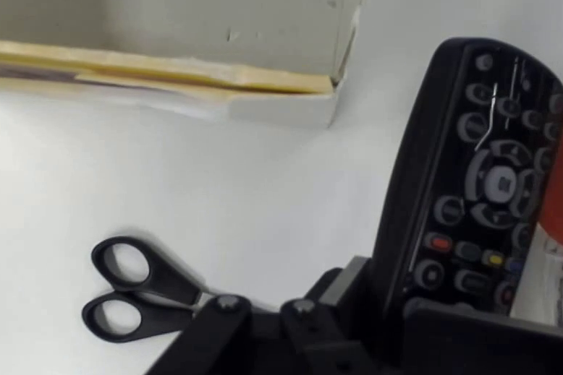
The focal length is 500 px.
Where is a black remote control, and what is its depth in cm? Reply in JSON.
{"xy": [476, 156], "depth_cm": 15.1}
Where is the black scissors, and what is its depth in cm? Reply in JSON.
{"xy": [167, 285], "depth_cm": 23.4}
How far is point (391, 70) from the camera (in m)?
0.219
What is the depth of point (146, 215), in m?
0.237
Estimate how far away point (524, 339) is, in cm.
12.0
